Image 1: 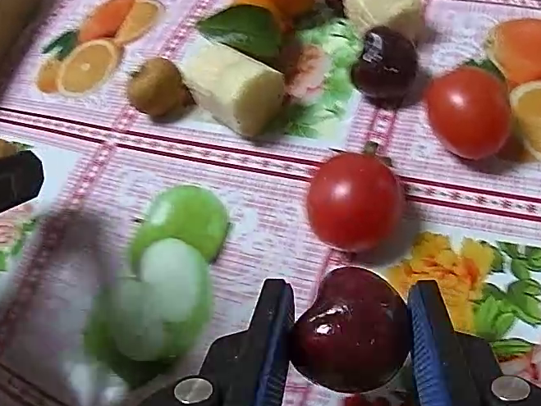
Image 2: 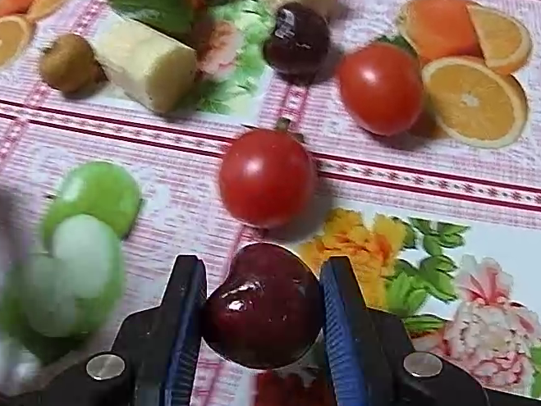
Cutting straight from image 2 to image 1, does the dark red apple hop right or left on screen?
Right.

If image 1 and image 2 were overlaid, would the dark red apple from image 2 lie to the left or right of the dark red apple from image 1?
Left.

